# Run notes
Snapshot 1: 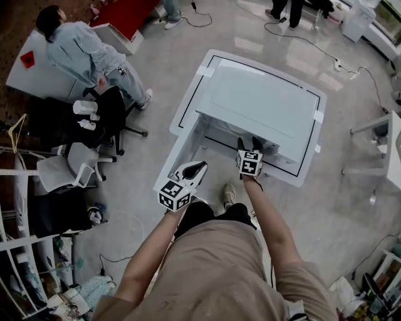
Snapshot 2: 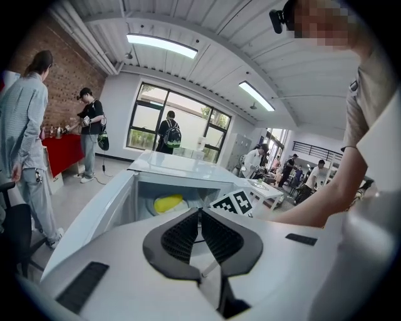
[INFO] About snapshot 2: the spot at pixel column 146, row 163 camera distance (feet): 0.9
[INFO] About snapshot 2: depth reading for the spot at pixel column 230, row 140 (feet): 11.7
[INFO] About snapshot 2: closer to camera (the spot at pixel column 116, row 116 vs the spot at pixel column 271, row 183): spot at pixel column 116, row 116
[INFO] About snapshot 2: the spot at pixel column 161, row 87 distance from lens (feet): 8.3
